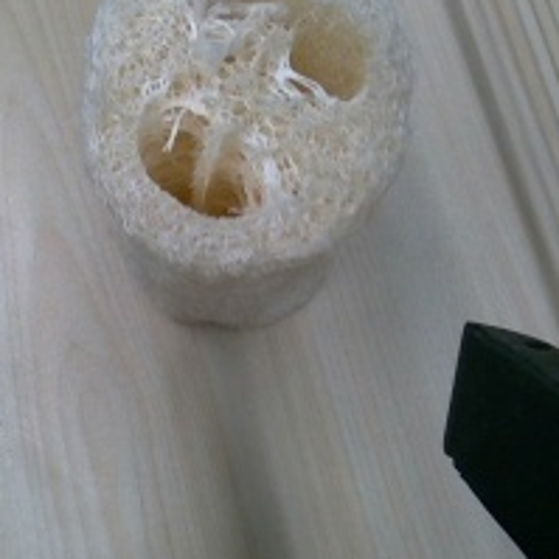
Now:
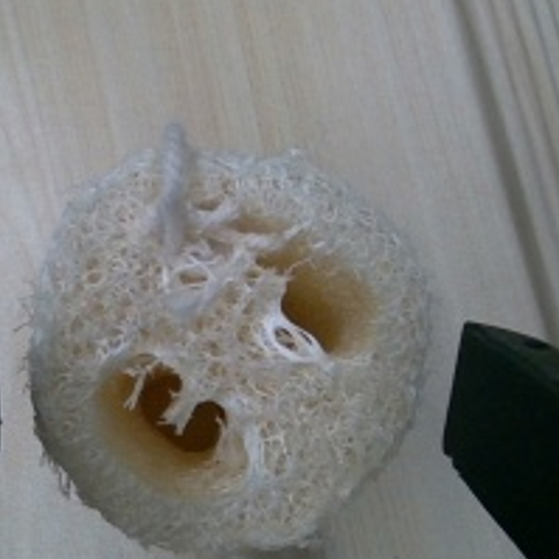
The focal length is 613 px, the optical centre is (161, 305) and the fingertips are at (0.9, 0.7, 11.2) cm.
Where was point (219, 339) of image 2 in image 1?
[240, 83]
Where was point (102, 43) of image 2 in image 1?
out of view
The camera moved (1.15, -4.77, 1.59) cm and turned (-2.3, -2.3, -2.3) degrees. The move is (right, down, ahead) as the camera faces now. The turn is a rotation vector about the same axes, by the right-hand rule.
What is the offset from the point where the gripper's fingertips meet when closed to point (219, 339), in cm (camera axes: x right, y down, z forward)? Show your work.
Match in image 1: (240, 83)
Lens distortion: small
Without the rotation = (240, 83) rotated by (2.3, 2.3, 2.3) degrees = (276, 57)
Disparity in y = 57 - 339 = -282 px
Pixels from centre = 57 - 305 = -248 px
Depth = (focal length · move down - pixels from centre · move ahead) / disparity = (613 · (-4.77) - (-248) · 1.59) / (-282) = (-2924.01 - (-394.32)) / (-282) = -2529.69 / (-282) = 9.0 cm
Right of the camera = (x - centre x) · depth / focal length = (219 - 161) · 9.0 / 613 = 0.9 cm
Down from the camera = (y - centre y) · depth / focal length = (339 - 305) · 9.0 / 613 = 0.5 cm
From the fingertips = (right, down, depth) - fingertips = (0.9, 0.5, 9.0) - (0.9, 0.7, 11.2) = (0.0, -0.2, -2.2) cm
Between the fingers? yes
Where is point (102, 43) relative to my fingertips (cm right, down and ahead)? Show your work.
Match in image 1: out of view, so can't triangulate
Depth by eye ≈ 18.0 cm
Right of the camera = (x - centre x) · depth / focal length = (102 - 161) · 18.0 / 613 = -1.7 cm
Down from the camera = (y - centre y) · depth / focal length = (43 - 305) · 18.0 / 613 = -7.7 cm
From the fingertips = (right, down, depth) - fingertips = (-1.7, -7.7, 18.0) - (0.9, 0.7, 11.2) = (-2.6, -8.4, 6.8) cm
Between the fingers? no
